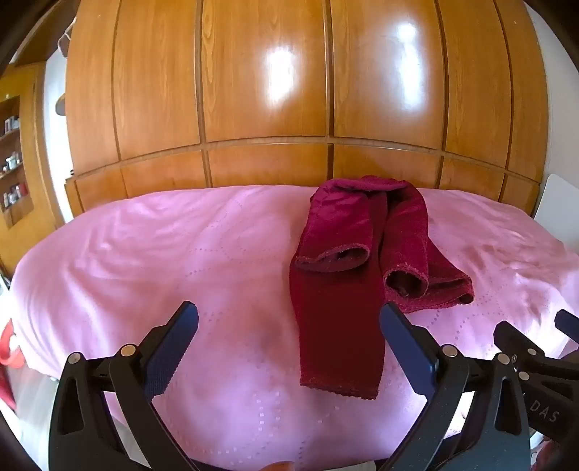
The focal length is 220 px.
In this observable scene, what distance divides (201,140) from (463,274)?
0.711 meters

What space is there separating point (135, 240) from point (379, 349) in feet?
1.577

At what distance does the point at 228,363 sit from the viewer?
191 millimetres

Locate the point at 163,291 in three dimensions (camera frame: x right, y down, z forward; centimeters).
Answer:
(-18.0, 6.9, 27.6)

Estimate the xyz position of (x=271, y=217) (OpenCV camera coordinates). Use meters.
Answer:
(-0.036, -0.049, 0.439)

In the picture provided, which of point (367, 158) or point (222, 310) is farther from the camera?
point (367, 158)

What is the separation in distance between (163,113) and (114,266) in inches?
19.97

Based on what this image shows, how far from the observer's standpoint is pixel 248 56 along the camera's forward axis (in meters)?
0.451

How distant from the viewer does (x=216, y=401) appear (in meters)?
0.155

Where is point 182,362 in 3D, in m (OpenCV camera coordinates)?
(-0.110, 0.123, 0.188)

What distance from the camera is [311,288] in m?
0.246

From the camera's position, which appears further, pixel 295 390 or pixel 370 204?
pixel 370 204

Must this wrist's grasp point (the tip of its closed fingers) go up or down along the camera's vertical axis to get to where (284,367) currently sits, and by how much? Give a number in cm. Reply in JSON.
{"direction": "down", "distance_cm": 8.3}

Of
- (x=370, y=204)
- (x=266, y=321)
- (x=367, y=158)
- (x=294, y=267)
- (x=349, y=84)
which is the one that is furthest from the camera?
(x=367, y=158)

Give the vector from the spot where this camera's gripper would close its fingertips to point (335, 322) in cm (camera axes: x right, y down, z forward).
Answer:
(4.2, 3.8, 6.2)

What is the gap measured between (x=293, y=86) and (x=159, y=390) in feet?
2.158

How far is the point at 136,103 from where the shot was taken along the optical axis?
19.84 inches

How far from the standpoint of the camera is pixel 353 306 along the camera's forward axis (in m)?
0.203

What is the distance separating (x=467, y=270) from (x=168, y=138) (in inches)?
32.73

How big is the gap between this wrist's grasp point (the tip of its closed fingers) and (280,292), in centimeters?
14.7

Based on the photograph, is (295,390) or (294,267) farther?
(294,267)

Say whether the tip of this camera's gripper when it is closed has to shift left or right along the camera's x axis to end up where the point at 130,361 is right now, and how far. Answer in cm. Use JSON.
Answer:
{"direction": "left", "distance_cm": 5.5}

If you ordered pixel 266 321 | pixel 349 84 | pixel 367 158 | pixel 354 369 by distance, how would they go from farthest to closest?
pixel 367 158, pixel 349 84, pixel 266 321, pixel 354 369

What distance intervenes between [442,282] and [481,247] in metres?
0.219

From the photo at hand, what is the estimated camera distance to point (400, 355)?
0.080 meters

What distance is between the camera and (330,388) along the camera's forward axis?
146 millimetres

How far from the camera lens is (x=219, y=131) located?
582 mm
